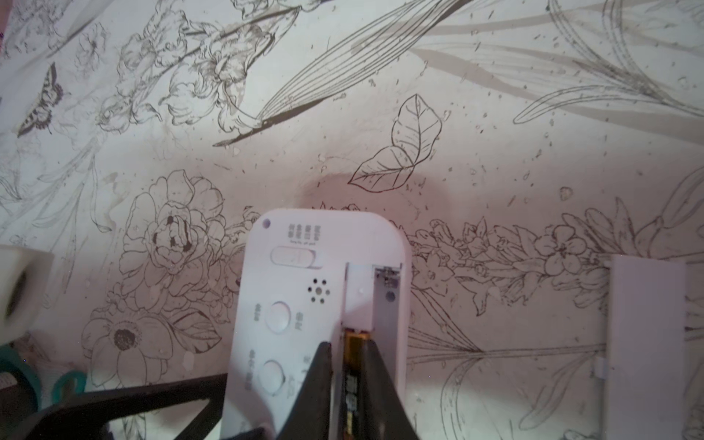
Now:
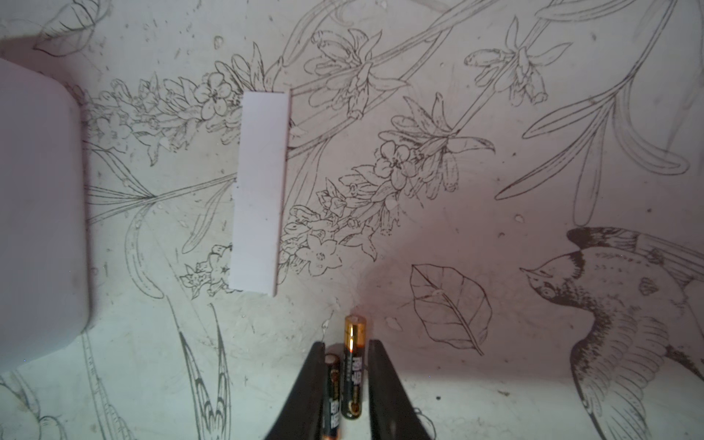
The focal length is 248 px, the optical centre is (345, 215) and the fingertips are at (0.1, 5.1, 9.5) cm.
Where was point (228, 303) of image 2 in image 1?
out of view
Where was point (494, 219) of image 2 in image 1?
out of view
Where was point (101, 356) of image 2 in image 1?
out of view
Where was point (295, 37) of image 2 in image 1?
[679, 196]
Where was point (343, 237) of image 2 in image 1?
out of view
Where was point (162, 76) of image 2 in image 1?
[493, 222]
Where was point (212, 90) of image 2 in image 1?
[559, 243]
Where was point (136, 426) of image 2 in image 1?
out of view
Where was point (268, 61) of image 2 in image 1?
[639, 220]
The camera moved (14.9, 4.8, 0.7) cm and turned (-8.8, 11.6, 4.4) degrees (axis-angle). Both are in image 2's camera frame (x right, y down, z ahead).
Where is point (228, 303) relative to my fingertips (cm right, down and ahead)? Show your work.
Match in image 1: out of view, so can't triangulate
Estimated depth ≈ 13.1 cm
Right of the camera ≈ -6.2 cm
Down from the camera ≈ 4.3 cm
From the fingertips = (right, down, depth) − fingertips = (-6.2, 4.3, 13.1) − (0.1, 5.1, 9.5) = (-6.3, -0.8, 3.6) cm
Would closing now pinch that exact spot? no
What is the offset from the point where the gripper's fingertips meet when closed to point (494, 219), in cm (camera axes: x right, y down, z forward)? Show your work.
Match in image 1: out of view, so can't triangulate
Estimated depth ≈ 11.8 cm
Right of the camera = (x − centre x) × depth ÷ focal length = (494 − 345) × 11.8 ÷ 248 = 7.1 cm
Down from the camera = (y − centre y) × depth ÷ focal length = (219 − 215) × 11.8 ÷ 248 = 0.2 cm
From the fingertips = (right, down, depth) − fingertips = (7.1, 0.2, 11.8) − (0.1, 5.1, 9.5) = (7.0, -4.9, 2.3) cm
Would closing now pinch that exact spot? no
